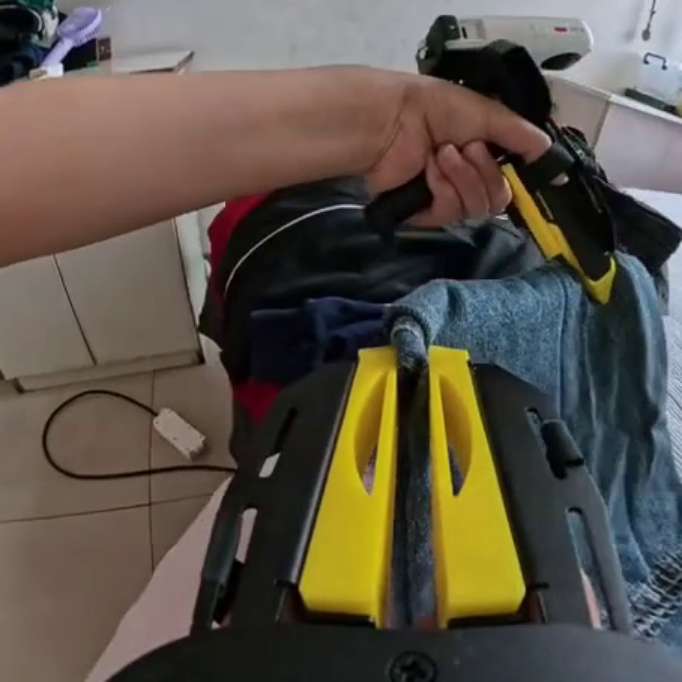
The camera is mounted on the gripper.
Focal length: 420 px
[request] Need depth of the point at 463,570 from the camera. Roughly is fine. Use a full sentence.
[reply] Along the camera's viewing axis, the point at 463,570 is 6 centimeters out.
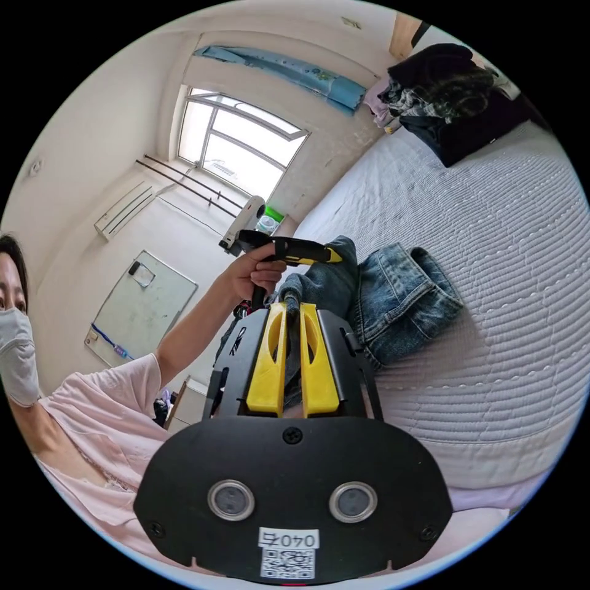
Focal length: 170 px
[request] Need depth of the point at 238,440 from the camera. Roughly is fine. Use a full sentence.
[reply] Along the camera's viewing axis, the point at 238,440 is 4 centimeters out.
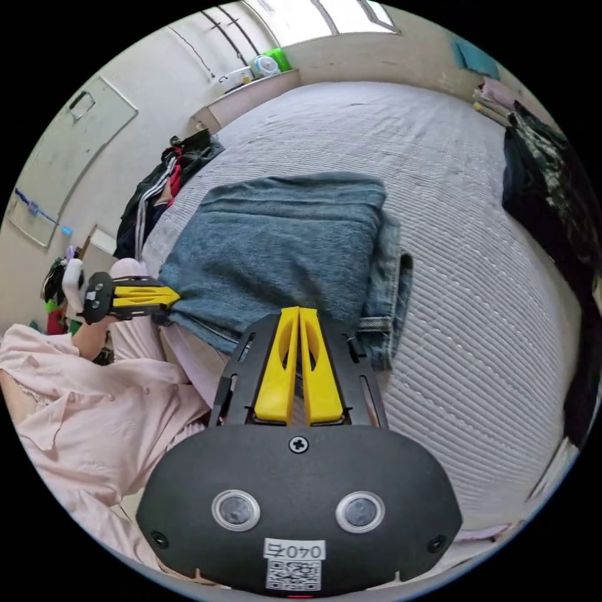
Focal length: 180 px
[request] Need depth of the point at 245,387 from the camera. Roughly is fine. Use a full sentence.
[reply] Along the camera's viewing axis, the point at 245,387 is 7 centimeters out.
